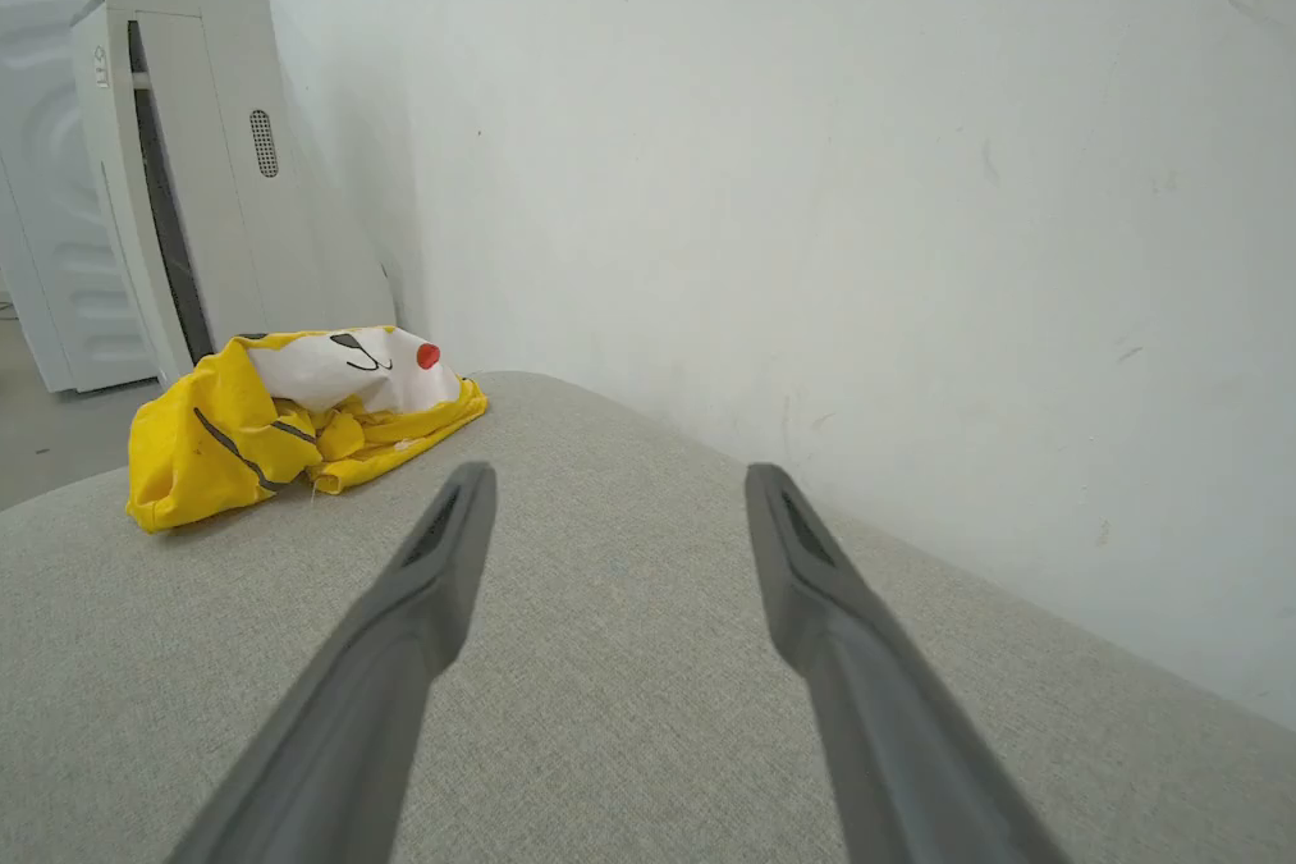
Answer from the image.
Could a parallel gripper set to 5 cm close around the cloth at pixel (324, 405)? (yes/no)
no
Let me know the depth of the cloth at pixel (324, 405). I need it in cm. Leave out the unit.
41.0
